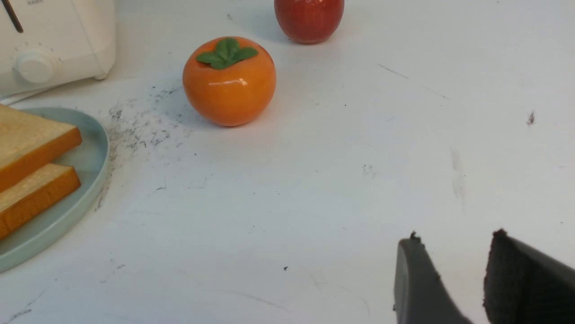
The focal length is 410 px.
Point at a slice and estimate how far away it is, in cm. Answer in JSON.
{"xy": [52, 182], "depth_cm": 30.3}
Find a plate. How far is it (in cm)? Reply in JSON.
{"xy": [41, 232], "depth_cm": 27.4}
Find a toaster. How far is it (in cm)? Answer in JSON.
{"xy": [59, 32], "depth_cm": 40.2}
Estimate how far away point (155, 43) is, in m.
0.526
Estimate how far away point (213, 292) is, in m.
0.254
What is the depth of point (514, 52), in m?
0.443
